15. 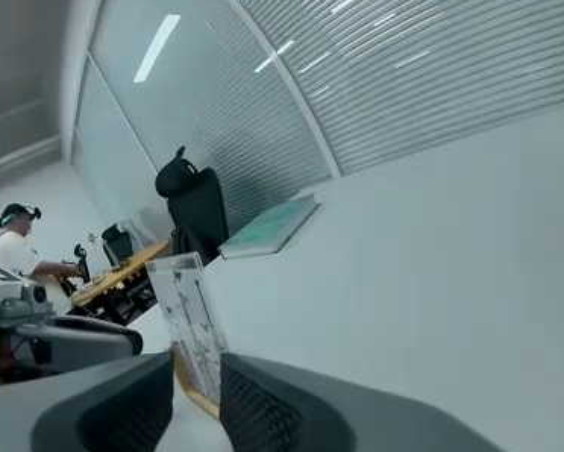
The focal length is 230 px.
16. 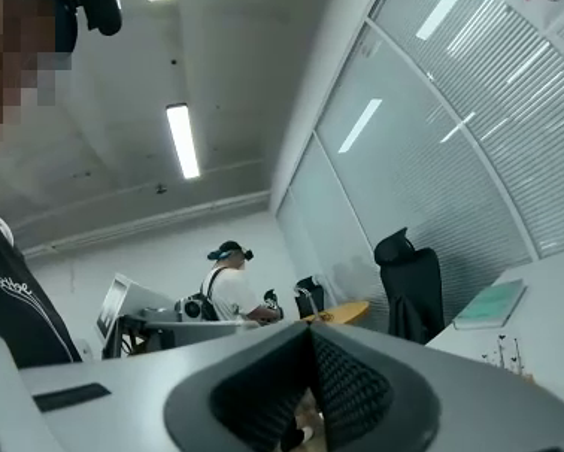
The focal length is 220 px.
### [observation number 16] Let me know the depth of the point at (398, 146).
I'd say 123.1 cm.

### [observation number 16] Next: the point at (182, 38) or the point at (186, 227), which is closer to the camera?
Pretty sure it's the point at (182, 38).

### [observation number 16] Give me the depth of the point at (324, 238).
That's 257.6 cm.

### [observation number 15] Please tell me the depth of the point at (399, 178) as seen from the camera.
Looks like 56.1 cm.

